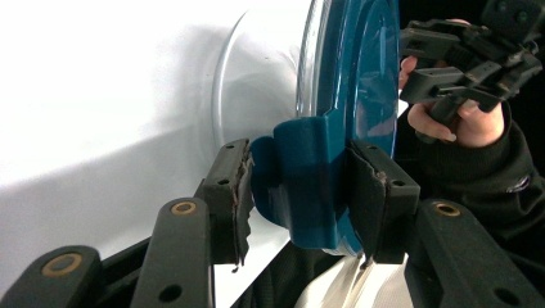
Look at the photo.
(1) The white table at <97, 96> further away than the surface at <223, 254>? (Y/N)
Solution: Y
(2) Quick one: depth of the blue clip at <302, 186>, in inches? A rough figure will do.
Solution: About 4 in from the camera.
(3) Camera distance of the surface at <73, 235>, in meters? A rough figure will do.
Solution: It's 0.10 m away.
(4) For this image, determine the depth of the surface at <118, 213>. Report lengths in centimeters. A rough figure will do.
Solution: 12 cm, roughly.
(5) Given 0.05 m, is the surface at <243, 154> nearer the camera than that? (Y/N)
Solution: N
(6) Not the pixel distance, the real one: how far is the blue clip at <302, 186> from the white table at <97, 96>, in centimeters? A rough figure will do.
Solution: It comes to 10 cm.
